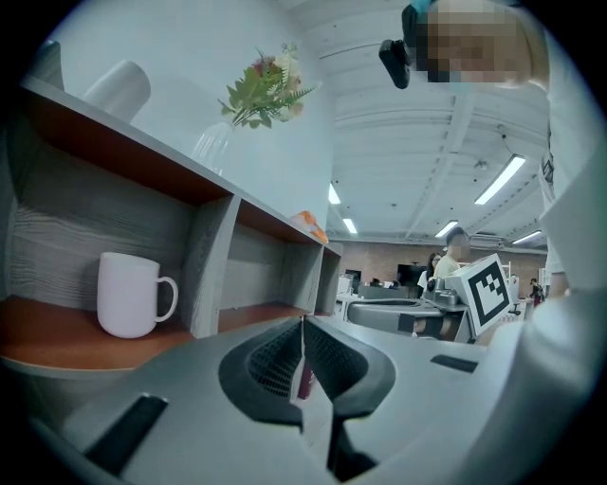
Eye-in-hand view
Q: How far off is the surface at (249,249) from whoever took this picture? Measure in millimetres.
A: 351 millimetres
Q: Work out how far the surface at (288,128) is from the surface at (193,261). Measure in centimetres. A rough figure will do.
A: 56 centimetres
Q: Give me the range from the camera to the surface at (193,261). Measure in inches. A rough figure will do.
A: 7 inches
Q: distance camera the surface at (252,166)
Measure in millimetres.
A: 341 millimetres
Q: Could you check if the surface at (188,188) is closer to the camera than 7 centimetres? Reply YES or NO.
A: NO
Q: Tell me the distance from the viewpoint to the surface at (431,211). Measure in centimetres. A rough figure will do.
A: 293 centimetres
